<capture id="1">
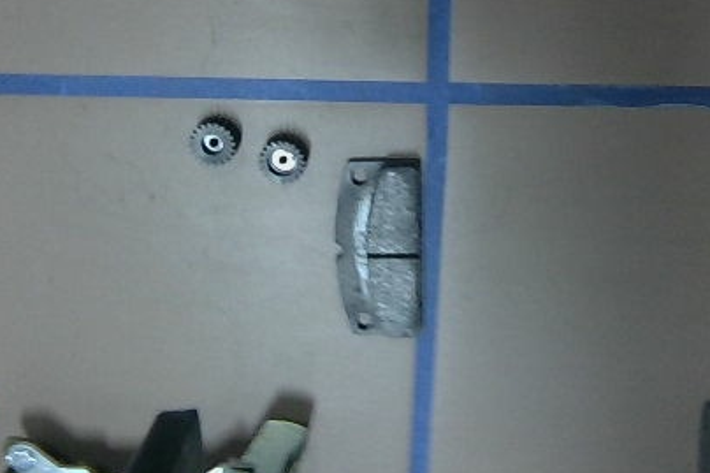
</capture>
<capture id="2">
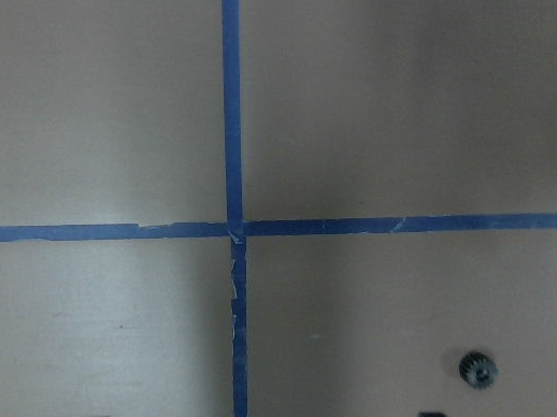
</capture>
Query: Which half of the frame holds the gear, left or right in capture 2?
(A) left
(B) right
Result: (B)
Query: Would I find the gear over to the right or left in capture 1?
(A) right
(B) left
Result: (B)
